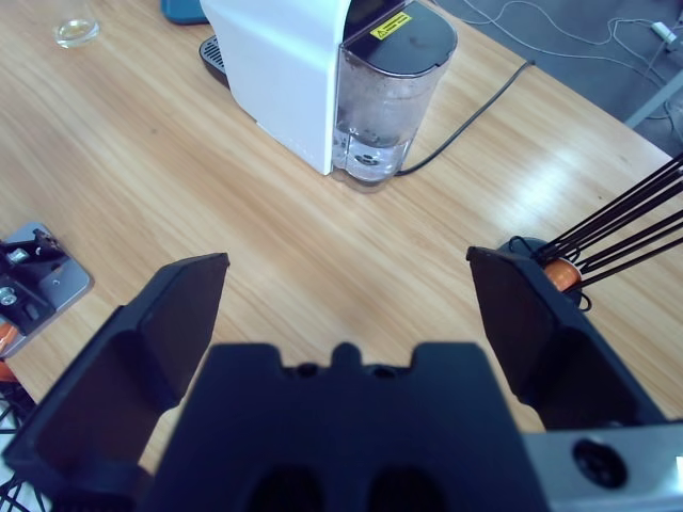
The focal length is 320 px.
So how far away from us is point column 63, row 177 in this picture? 0.372 m
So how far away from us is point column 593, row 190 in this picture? 0.446 m
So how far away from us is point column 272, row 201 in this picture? 0.389 m
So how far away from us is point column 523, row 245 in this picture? 0.388 m
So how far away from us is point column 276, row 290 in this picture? 0.349 m
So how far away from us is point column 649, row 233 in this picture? 0.255 m
